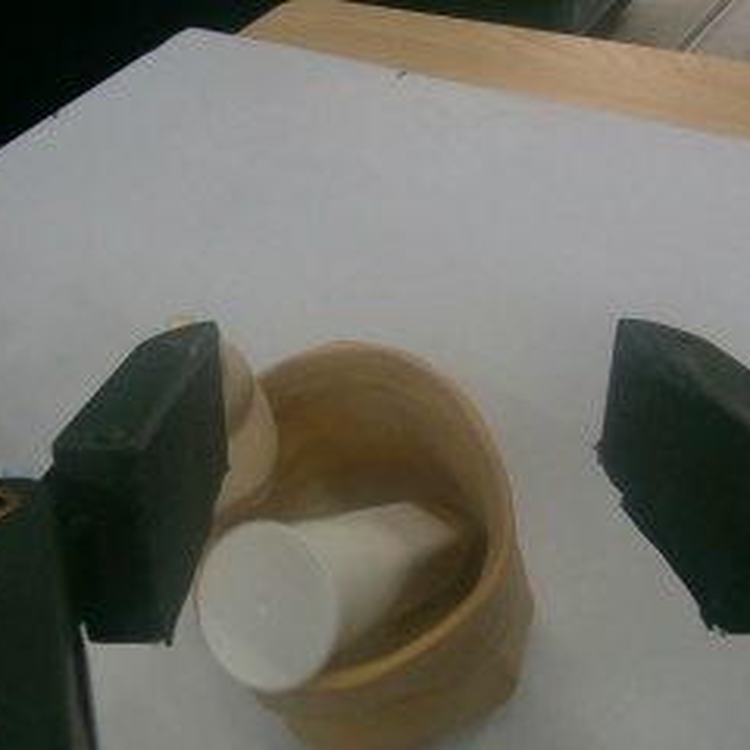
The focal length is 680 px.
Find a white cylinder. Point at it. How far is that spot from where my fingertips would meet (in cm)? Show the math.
Where the fingertips would meet: at (421, 414), depth ≈ 11.2 cm
White cylinder: at (307, 582), depth ≈ 10.9 cm
Ahead = object depth − fingertip depth = 10.9 − 11.2 = -0.3 cm
Right of the fingertips ≈ -1.8 cm
Down from the fingertips ≈ 2.7 cm
Total distance = √(ahead² + right² + down²) = √((-0.3)² + (-1.8)² + 2.7²) = 3.3 cm
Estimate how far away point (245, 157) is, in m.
0.369
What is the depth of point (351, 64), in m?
0.414
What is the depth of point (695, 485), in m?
0.081
